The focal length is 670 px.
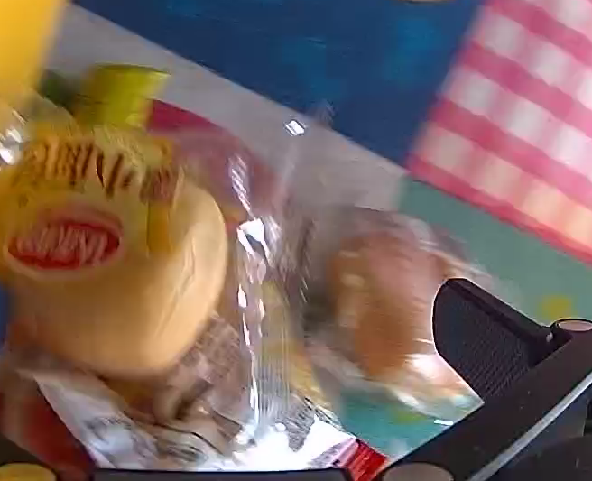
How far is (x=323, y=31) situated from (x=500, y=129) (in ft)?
0.320

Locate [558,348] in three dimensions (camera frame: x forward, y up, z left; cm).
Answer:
(9.1, -1.6, -3.7)

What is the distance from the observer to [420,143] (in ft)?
1.031

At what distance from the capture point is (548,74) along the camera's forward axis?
31.0 centimetres

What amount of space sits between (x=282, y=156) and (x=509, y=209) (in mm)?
117

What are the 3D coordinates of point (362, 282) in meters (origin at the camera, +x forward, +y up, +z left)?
(0.220, -0.014, -0.022)

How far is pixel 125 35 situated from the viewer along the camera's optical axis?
0.979 feet

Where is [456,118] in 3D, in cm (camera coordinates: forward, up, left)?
(31.2, 5.6, -7.7)

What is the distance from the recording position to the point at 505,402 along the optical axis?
0.257ft

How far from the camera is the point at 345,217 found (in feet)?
0.810

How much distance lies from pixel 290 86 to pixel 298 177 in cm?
4.8

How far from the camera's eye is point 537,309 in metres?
0.295

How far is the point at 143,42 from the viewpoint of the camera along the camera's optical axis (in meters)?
0.300

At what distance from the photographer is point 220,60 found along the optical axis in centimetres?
30.5

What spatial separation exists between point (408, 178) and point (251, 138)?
0.077m

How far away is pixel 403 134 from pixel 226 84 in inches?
3.39

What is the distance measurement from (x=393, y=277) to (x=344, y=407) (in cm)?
4.6

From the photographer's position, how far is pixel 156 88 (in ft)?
0.908
